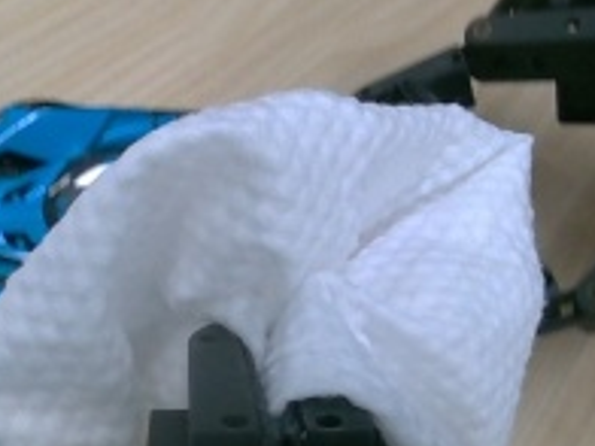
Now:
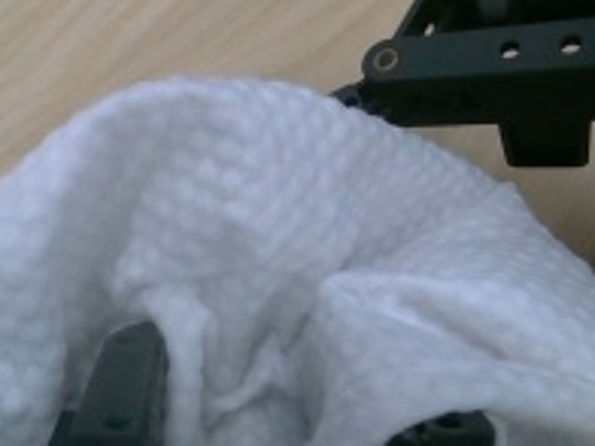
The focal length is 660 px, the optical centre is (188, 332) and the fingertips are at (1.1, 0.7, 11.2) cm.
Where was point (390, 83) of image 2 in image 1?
[482, 48]
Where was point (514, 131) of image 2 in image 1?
[566, 87]
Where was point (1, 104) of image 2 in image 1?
[182, 50]
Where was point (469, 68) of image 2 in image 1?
[541, 37]
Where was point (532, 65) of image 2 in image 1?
[586, 36]
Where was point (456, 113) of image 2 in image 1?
[527, 71]
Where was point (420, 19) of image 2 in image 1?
[506, 3]
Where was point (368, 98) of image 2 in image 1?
[467, 58]
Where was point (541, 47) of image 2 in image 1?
[594, 23]
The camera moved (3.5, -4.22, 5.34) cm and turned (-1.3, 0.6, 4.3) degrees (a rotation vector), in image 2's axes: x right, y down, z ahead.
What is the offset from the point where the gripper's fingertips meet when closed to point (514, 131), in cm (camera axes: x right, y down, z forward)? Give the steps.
Match in image 1: (566, 87)
Lens distortion: small
Without the rotation = (566, 87) rotated by (1.3, -0.6, -4.3) degrees = (540, 44)
Parallax in y = 44 - 131 = -87 px
Pixels from centre = 44 - 332 = -288 px
Depth = (focal length * move down - pixels from centre * move ahead) / parallax = (660 * (-4.22) - (-288) * 5.34) / (-87) = (-2785.2 - (-1537.92)) / (-87) = -1247.28 / (-87) = 14.3 cm
Right of the camera = (x - centre x) * depth / focal length = (514 - 188) * 14.3 / 660 = 7.1 cm
Down from the camera = (y - centre y) * depth / focal length = (131 - 332) * 14.3 / 660 = -4.4 cm
From the fingertips = (right, down, depth) - fingertips = (7.1, -4.4, 14.3) - (1.1, 0.7, 11.2) = (6.0, -5.1, 3.1) cm
Is that point where the fingertips would close? no
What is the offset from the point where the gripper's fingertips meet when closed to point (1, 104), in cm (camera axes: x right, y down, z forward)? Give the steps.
Match in image 1: (182, 50)
Lens distortion: small
Without the rotation = (182, 50) rotated by (1.3, -0.6, -4.3) degrees = (153, 34)
Parallax in x = 153 - 1 = 152 px
Pixels from centre = 153 - 188 = -35 px
Depth = (focal length * move right - pixels from centre * move ahead) / parallax = (660 * 3.5 - (-35) * 5.34) / 152 = (2310 - (-186.9)) / 152 = 2496.9 / 152 = 16.4 cm
Right of the camera = (x - centre x) * depth / focal length = (1 - 188) * 16.4 / 660 = -4.6 cm
Down from the camera = (y - centre y) * depth / focal length = (104 - 332) * 16.4 / 660 = -5.7 cm
From the fingertips = (right, down, depth) - fingertips = (-4.6, -5.7, 16.4) - (1.1, 0.7, 11.2) = (-5.7, -6.4, 5.2) cm
Is that point where the fingertips would close? no
